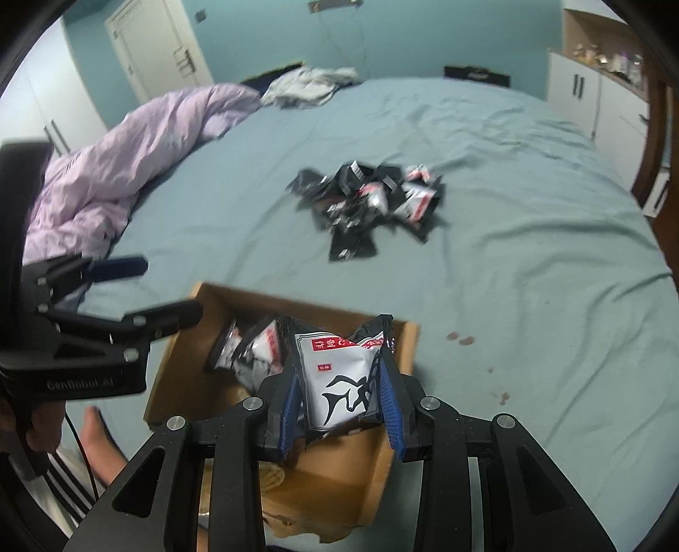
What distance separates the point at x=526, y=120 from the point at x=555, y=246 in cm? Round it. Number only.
44
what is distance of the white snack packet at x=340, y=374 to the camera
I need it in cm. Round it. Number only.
10
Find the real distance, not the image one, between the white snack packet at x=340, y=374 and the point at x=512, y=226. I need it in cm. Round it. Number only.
28
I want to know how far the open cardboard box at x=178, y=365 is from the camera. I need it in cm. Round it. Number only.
18
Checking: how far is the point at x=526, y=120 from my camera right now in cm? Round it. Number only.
41
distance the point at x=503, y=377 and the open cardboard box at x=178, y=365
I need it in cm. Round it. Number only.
27
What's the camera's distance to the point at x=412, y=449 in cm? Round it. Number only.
6
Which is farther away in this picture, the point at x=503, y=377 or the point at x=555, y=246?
point at x=555, y=246
